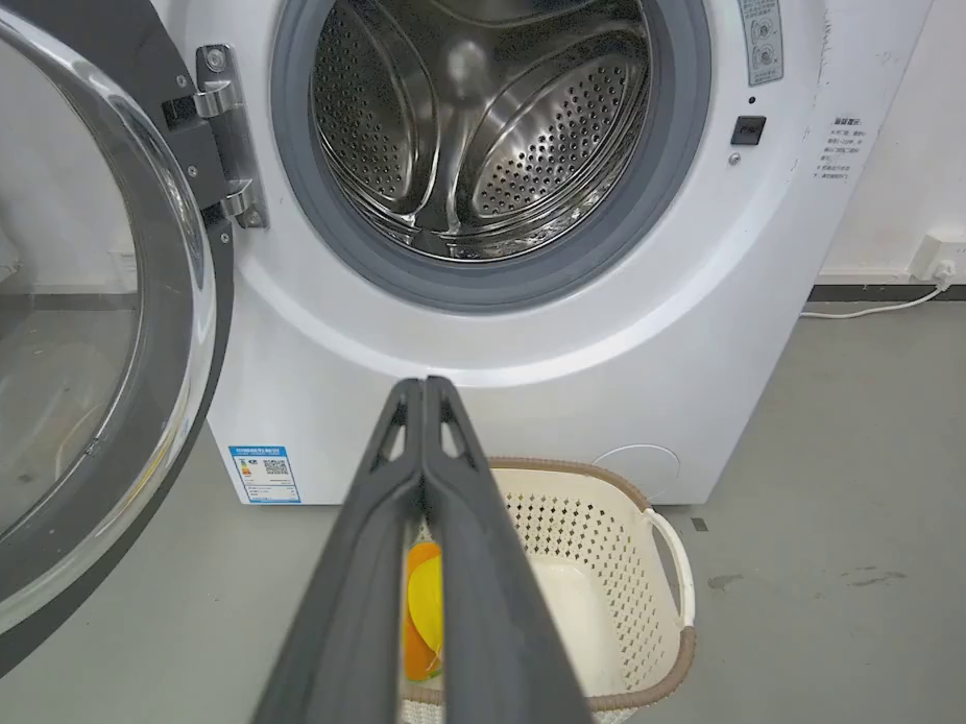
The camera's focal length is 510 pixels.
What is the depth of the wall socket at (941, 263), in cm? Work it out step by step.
Actual size: about 10.2 cm
Opposite edges: (932, 282), (957, 232)
Size in the image = sqrt((957 - 932)^2 + (282 - 232)^2) = 56 px
Depth = focal length * actual size / size in the image = 510 * 10.2 / 56 = 92.9 cm
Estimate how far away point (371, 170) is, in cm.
77.3
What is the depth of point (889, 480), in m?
0.70
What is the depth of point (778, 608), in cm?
57.0
